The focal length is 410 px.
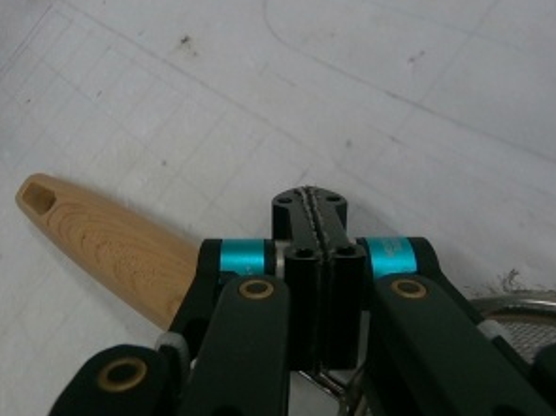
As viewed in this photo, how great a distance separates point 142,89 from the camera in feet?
0.522

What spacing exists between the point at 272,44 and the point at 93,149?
81 millimetres

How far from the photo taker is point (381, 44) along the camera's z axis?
0.123 metres

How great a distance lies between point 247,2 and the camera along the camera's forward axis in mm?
152

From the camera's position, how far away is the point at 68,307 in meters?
0.138

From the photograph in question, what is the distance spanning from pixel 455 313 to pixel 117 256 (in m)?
0.092

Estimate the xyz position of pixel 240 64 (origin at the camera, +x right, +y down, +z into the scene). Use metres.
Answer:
(-0.013, -0.050, 0.143)

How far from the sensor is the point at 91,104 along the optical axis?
0.554ft

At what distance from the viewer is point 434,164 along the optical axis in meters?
0.105

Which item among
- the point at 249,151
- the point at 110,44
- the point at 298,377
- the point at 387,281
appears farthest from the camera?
the point at 110,44

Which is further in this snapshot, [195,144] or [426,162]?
[195,144]

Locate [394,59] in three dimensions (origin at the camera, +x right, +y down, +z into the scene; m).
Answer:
(0.034, -0.043, 0.120)

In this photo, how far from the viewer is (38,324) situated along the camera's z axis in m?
0.140

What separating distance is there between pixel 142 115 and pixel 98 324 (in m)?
0.077

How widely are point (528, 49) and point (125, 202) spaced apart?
0.129m

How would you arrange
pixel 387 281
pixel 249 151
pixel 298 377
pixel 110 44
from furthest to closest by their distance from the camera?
pixel 110 44 → pixel 249 151 → pixel 298 377 → pixel 387 281

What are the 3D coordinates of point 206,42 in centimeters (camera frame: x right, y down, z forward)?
(-2.7, -6.3, 15.3)

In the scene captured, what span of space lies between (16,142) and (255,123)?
12.3 cm

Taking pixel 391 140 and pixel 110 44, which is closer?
pixel 391 140

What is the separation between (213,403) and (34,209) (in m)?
0.134

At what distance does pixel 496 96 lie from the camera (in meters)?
0.105

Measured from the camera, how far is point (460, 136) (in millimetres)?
105
